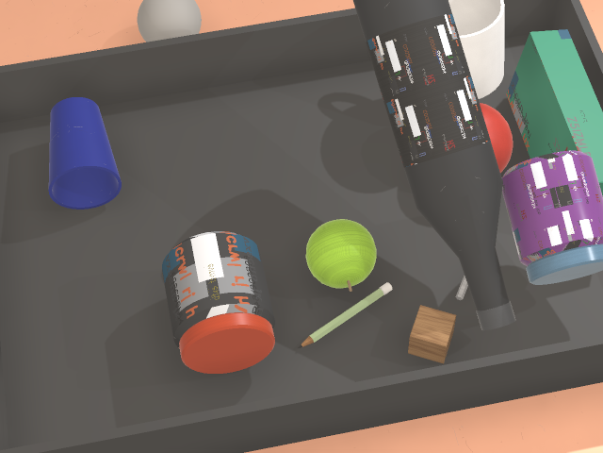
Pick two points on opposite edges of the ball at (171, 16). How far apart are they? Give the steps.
True span ≈ 6.2 cm
Edge pixels: (138, 22), (199, 12)
Span in pixels = √((199 − 138)² + (22 − 12)²) = 62 px
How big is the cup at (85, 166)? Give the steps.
True span ≈ 10.4 cm
Edge pixels: (85, 98), (85, 209)
Span in pixels = 209 − 98 = 111 px
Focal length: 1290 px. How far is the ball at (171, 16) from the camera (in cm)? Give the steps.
Depth = focal length × true span ÷ span in pixels = 1290 × 6.2 ÷ 62 = 129.0 cm
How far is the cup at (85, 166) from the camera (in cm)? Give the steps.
Depth = focal length × true span ÷ span in pixels = 1290 × 10.4 ÷ 111 = 120.9 cm
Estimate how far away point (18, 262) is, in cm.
118.2
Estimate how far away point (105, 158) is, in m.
1.18
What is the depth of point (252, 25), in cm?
124.1
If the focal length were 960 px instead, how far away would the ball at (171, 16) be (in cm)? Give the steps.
Depth = focal length × true span ÷ span in pixels = 960 × 6.2 ÷ 62 = 96.0 cm
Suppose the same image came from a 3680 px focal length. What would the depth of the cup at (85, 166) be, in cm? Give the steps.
Depth = focal length × true span ÷ span in pixels = 3680 × 10.4 ÷ 111 = 344.8 cm
